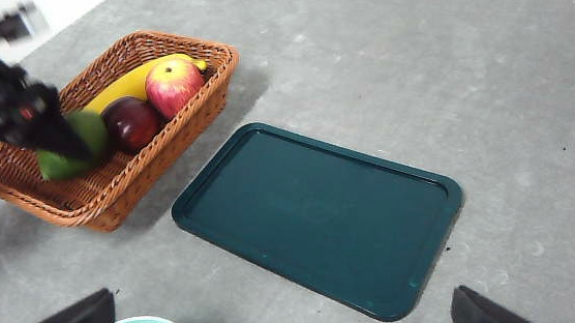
### To nudge the dark purple fruit at (x=132, y=121) with the gripper, which way should the gripper head, left or right, from the camera's view?
(A) right (B) left
B

### With pixel x increasing to the right, is the basket at (x=197, y=99)'s x-coordinate minus the image centre's x negative or positive?
(A) negative (B) positive
A

